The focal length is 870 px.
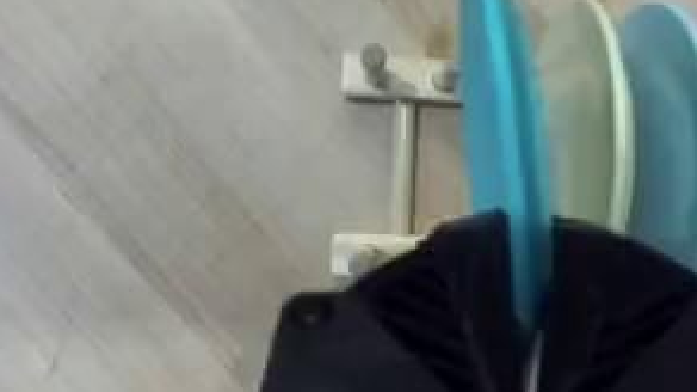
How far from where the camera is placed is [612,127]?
228 millimetres

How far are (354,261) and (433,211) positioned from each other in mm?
37

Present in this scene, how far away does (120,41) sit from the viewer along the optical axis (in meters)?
0.352

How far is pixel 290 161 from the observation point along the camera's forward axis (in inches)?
13.69

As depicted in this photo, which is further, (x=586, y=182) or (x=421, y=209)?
(x=421, y=209)

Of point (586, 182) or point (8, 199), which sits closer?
point (586, 182)

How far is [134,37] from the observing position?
351 mm

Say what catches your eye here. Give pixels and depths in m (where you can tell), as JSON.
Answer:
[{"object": "dish rack", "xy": [397, 166], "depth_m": 0.338}, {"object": "cream plate", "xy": [588, 115], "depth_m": 0.249}, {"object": "bright blue plate", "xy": [500, 127]}]

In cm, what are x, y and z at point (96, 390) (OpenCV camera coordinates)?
(-9.1, 7.2, 35.1)

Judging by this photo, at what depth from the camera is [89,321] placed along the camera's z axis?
352 millimetres

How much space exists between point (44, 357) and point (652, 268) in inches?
10.35

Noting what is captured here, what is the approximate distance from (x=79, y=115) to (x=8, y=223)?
0.047 metres

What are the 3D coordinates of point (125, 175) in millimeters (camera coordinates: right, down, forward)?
(-82, -8, 351)

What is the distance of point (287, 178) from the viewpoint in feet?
1.141

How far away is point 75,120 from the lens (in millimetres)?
352

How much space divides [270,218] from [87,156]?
7.1cm

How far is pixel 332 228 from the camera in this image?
34.6 centimetres
